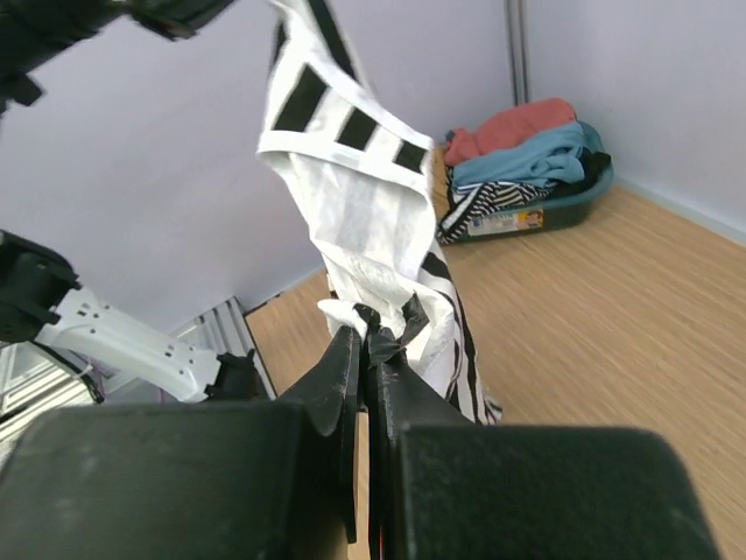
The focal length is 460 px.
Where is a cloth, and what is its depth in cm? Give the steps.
Pixel: (511, 127)
Edge pixels: (446, 150), (573, 107)
Size in pixels = √((573 - 446)² + (150 - 107)²) = 134 px
True size ≈ 22.9 cm
Distance = focal length × true size / size in pixels = 460 × 22.9 / 134 = 78.6 cm
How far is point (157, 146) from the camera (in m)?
0.704
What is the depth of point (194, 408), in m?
0.035
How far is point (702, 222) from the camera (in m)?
0.708
